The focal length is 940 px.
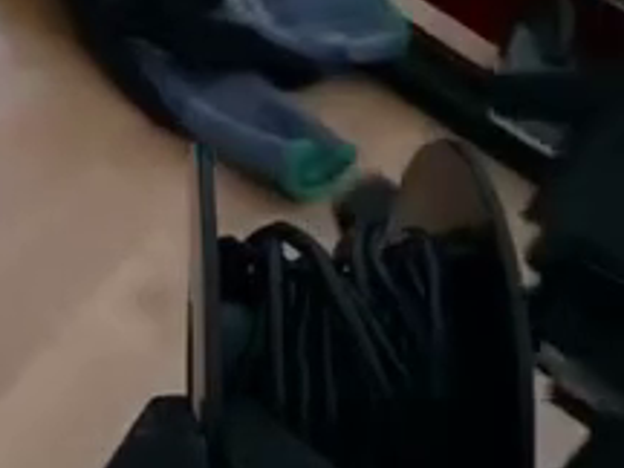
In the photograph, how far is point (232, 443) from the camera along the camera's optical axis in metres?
0.091

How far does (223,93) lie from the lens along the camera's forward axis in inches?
19.24

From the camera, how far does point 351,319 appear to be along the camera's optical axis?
0.416 feet

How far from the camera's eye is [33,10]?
1.634 feet

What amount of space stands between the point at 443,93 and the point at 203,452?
564 mm

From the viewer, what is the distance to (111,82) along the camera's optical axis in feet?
1.590

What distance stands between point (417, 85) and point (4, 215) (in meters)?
0.337

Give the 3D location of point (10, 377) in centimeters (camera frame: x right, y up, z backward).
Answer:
(-10.7, -5.0, -31.7)

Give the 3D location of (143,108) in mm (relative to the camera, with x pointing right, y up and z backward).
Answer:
(-89, 65, -481)

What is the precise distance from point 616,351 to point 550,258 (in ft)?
0.112

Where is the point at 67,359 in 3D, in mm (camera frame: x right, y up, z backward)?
(-91, -47, -337)

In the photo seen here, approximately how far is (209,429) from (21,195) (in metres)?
0.316

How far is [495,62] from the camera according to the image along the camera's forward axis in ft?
2.362

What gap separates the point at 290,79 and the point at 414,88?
0.125 meters

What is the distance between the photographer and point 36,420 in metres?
0.309

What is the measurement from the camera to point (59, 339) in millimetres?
341

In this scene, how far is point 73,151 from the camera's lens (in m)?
0.427

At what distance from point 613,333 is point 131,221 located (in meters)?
0.216
